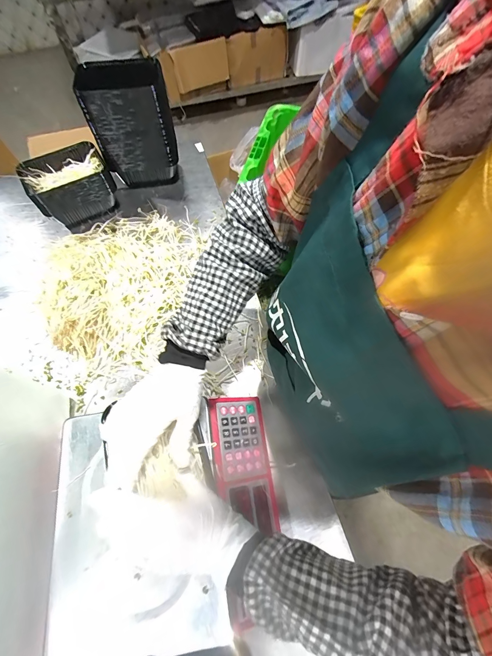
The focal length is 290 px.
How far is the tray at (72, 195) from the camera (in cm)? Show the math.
Opposite edges: (31, 201), (109, 171)
Physical size: about 20.8 cm
Size in the image = sqrt((109 - 31)^2 + (201 - 171)^2) = 84 px
Depth = focal length * physical size / size in the image = 290 * 20.8 / 84 = 71.8 cm
